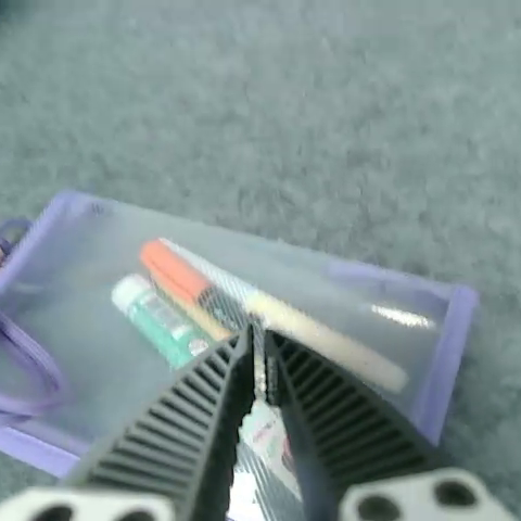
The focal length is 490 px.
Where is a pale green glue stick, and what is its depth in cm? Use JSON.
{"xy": [163, 325], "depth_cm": 23.1}
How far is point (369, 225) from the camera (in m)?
0.273
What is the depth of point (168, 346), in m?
0.227
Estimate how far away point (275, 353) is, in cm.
11.9
